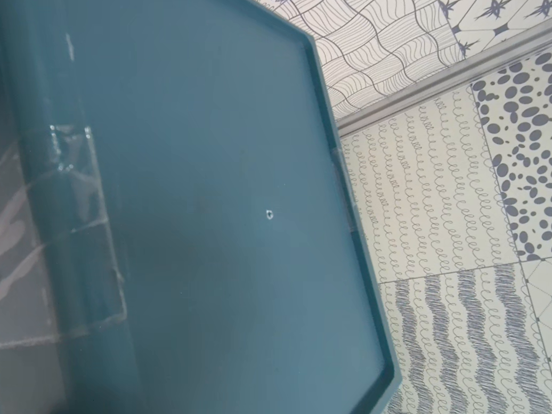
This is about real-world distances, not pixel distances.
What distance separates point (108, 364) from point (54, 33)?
3.09 inches

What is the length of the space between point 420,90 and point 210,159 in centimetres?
74.9

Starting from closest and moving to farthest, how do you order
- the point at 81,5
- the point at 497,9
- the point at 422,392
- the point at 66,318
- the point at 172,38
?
the point at 66,318 → the point at 81,5 → the point at 172,38 → the point at 497,9 → the point at 422,392

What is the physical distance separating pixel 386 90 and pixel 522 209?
1.027ft

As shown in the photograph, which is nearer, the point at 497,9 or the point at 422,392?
the point at 497,9

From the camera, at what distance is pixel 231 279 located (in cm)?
12.8

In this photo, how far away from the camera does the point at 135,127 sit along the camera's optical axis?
0.11 m

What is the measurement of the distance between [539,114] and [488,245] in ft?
0.72

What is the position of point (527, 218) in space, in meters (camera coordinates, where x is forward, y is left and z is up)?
(0.686, -0.412, -0.022)

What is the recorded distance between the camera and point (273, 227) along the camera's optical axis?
0.16 m

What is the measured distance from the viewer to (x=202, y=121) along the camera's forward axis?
0.451 ft

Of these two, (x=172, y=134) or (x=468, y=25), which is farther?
(x=468, y=25)

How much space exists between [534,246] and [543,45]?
314 mm

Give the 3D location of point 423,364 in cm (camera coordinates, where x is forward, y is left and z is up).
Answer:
(73.8, -27.9, -28.9)

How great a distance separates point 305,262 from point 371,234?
68.2 cm

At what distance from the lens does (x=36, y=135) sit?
77mm

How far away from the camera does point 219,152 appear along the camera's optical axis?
0.463ft

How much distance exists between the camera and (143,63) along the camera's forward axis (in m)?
0.12

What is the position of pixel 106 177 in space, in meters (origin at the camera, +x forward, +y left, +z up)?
(0.095, 0.048, 0.008)

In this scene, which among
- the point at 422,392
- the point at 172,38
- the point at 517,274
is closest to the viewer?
the point at 172,38

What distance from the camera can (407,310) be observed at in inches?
30.26

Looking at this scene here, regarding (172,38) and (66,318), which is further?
(172,38)

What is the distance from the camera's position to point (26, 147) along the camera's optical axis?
0.250ft
